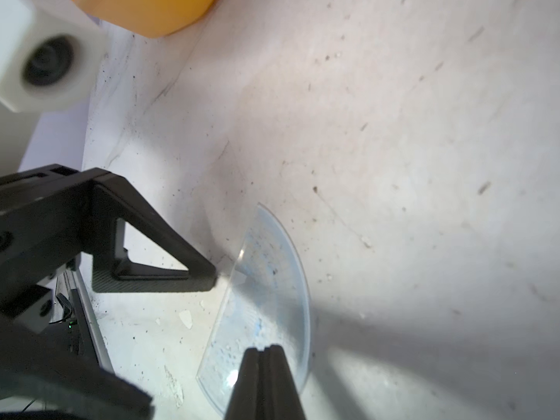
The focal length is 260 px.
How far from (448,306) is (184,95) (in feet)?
0.635

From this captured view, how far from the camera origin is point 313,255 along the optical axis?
0.103m

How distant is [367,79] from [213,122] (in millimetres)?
98

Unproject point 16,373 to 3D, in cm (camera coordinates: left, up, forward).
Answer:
(6.8, -3.9, 6.2)

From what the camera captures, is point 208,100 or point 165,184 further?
point 165,184

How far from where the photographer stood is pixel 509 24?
0.224 ft

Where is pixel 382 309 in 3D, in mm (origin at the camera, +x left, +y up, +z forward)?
(-32, -29, 84)

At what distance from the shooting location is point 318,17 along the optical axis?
4.25 inches

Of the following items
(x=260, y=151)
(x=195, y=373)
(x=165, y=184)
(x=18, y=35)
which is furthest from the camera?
(x=165, y=184)

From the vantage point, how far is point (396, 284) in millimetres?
82

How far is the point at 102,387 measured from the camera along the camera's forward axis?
0.072 metres

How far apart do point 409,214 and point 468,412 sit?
4.9cm

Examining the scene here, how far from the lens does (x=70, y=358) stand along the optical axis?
71 millimetres

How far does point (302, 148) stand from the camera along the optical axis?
4.31 inches

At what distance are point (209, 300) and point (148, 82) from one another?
0.692 feet

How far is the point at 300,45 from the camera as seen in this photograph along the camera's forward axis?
113mm

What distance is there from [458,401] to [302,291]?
0.176 ft

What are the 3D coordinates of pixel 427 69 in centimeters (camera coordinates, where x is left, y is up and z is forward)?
(-4.3, 3.8, 8.0)

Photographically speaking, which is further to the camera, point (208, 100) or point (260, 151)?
point (208, 100)

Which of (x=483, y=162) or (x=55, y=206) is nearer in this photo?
(x=483, y=162)

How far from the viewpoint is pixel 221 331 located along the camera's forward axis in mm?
140

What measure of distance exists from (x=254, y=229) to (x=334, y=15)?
0.089 m

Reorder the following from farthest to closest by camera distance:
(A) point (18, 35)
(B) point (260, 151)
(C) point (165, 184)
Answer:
(C) point (165, 184) → (B) point (260, 151) → (A) point (18, 35)
